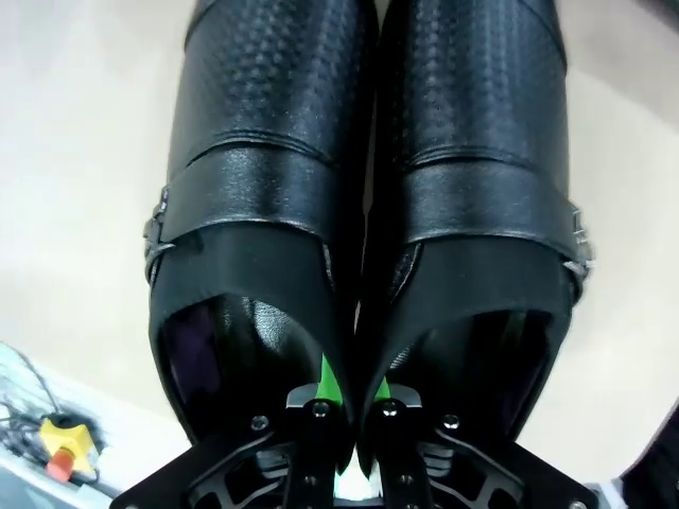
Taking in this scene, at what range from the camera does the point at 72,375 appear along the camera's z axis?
0.877 feet

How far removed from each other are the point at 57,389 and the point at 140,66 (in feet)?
1.685

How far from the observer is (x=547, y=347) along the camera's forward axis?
4.21 inches

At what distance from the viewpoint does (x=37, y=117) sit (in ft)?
0.655

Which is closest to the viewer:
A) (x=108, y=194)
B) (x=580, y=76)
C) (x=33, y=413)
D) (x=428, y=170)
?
(x=428, y=170)

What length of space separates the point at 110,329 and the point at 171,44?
0.203 m

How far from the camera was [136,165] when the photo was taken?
0.211 meters

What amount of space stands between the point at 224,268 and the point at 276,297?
1.6cm

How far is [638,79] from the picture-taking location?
6.93 inches

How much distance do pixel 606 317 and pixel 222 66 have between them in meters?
0.283

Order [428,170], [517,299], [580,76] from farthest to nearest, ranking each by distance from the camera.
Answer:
[580,76]
[428,170]
[517,299]

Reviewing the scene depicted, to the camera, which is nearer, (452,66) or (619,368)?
(452,66)

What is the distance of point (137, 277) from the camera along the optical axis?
0.769 ft

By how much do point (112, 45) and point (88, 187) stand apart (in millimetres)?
96

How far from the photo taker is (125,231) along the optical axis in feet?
0.737

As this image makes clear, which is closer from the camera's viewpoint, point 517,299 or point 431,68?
point 517,299

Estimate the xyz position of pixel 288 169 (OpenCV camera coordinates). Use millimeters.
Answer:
(-16, -28, 112)

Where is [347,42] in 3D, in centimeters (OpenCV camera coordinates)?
(0.3, -8.0, 12.5)

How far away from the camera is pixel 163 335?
0.369 feet

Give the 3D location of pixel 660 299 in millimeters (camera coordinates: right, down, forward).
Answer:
(250, 29, 225)

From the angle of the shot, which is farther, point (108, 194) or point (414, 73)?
point (108, 194)

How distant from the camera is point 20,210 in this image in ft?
0.730

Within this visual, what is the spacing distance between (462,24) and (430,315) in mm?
107
